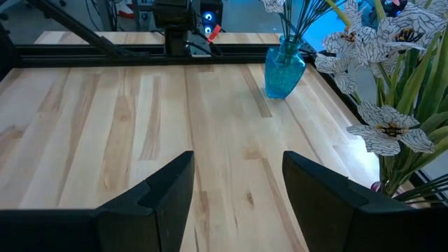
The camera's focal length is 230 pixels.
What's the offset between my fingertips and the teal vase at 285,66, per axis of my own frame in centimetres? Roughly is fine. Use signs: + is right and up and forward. [11, 0, 36]
